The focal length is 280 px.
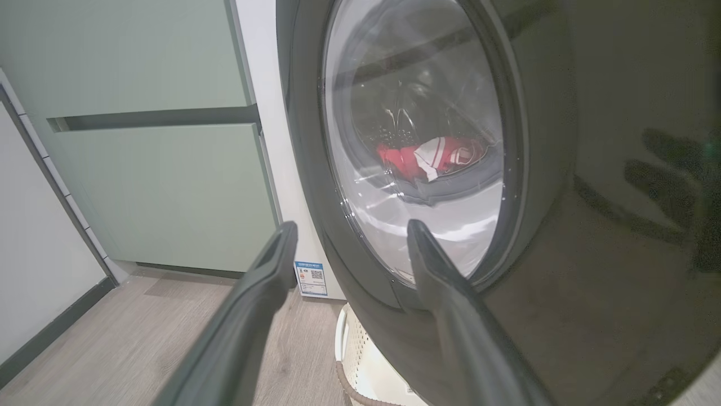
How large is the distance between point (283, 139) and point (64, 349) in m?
0.812

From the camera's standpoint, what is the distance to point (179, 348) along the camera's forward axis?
2.196ft

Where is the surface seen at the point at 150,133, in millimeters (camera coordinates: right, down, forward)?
(-445, -171, 573)

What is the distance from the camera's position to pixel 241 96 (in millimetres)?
491

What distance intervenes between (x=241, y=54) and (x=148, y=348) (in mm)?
721

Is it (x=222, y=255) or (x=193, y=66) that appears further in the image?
(x=222, y=255)

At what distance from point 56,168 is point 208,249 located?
1.476 feet

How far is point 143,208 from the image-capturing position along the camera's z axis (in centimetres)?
69.3

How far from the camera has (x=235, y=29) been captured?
432 millimetres

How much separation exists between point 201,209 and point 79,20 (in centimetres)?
41.2

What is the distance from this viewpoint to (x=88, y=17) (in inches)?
18.24

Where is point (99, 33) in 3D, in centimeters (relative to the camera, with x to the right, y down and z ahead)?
(-47.6, -33.0, 47.5)

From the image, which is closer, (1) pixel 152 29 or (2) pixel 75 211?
(1) pixel 152 29

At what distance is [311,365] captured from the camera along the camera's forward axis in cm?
61.0

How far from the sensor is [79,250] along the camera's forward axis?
30.53 inches

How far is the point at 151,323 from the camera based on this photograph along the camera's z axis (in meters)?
0.738

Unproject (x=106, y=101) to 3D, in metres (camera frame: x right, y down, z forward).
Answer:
(-0.526, -0.234, 0.550)

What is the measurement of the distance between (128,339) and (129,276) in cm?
29.9

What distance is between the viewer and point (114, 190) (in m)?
0.681

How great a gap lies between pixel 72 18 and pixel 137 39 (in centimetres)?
14.3
